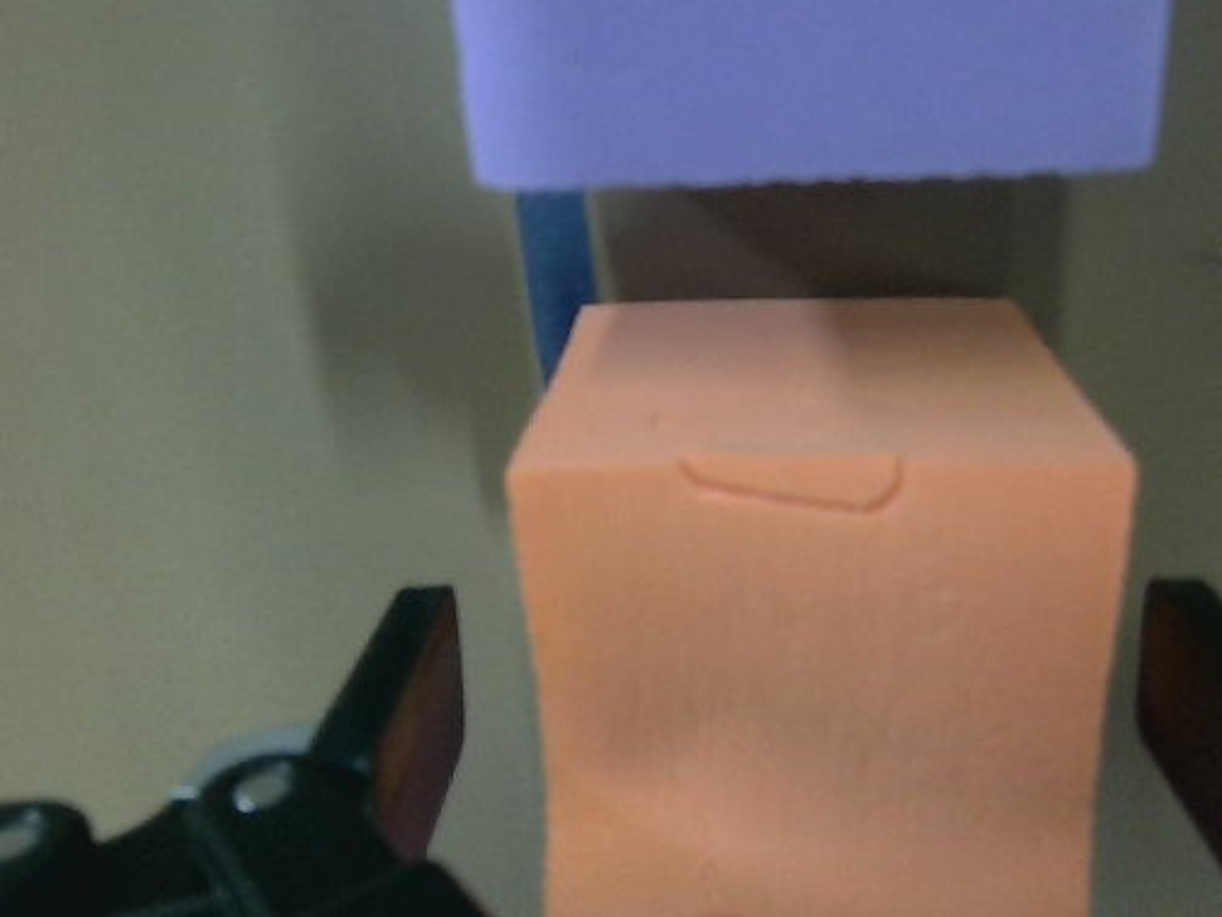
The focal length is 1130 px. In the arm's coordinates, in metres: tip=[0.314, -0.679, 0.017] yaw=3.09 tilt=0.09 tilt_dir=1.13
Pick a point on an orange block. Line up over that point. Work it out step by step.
Orange block: at (818, 602)
Spot straight below the gripper: (799, 606)
Offset right in the picture ≈ 0.002 m
Offset up in the picture ≈ 0.025 m
Picture right, in the arm's axes = (cos(yaw), sin(yaw)) = (cos(3.09), sin(3.09)) = (-0.999, 0.052)
Picture up, in the arm's axes = (-sin(yaw), cos(yaw)) = (-0.052, -0.999)
Move = offset right · picture right + offset up · picture up = 0.002 · (-0.999, 0.052) + 0.025 · (-0.052, -0.999) = (-0.003, -0.025) m
Goal = tip + move = (0.314, -0.679) + (-0.003, -0.025) = (0.311, -0.704) m
Distance to move = √((-0.003)² + (-0.025)²) = 0.025 m
Lined up before moving (within 0.02 m)? 0.025 ≥ 0.02, so no
